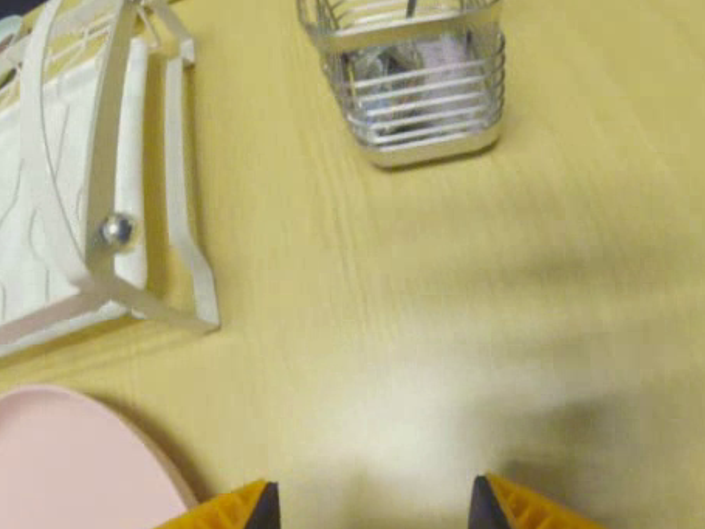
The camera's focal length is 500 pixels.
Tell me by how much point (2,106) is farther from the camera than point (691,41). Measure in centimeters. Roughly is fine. 15 cm
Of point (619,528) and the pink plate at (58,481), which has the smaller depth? point (619,528)
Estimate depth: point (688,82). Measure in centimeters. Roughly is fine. 22 cm
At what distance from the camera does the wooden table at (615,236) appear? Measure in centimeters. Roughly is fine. 20 cm
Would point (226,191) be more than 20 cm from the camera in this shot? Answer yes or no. yes
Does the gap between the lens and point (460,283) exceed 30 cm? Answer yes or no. no
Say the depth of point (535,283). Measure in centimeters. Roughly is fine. 21 cm
